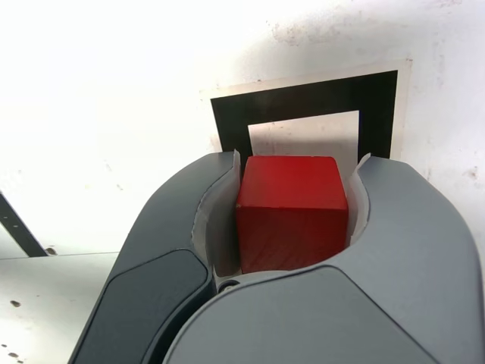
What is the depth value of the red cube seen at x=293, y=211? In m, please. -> 0.108 m
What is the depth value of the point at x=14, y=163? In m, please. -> 0.200 m
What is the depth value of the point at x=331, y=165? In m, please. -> 0.129 m
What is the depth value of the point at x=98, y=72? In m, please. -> 0.161 m
